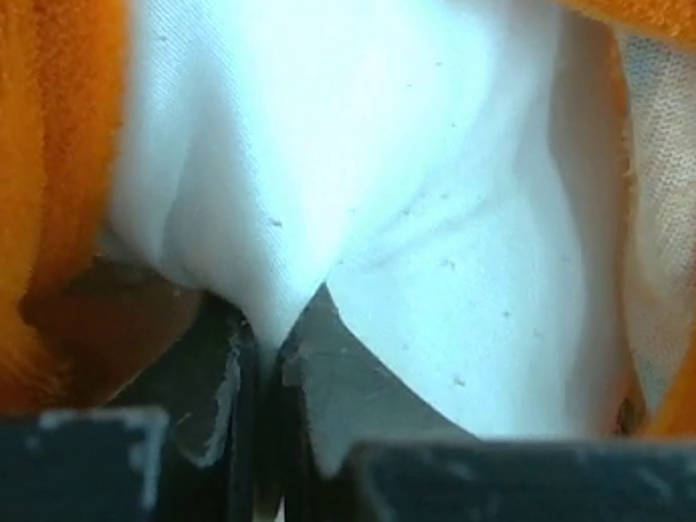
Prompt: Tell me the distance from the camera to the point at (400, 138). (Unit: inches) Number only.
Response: 5.1

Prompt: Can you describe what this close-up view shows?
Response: Dark gripper jaws are pinching a piece of smooth white fabric, which gathers into folds where it is held. Fuzzy orange material surrounds the white fabric on the left and right. The white surface has a few small dark specks on it.

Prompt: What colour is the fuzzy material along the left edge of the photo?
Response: The fuzzy material on the left is orange.

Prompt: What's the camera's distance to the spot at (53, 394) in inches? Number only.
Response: 4.5

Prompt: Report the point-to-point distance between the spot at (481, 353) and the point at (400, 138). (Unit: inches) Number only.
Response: 2.1

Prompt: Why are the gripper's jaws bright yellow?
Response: They aren't yellow; they're dark grey or black.

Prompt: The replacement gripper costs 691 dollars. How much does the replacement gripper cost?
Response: 691 dollars.

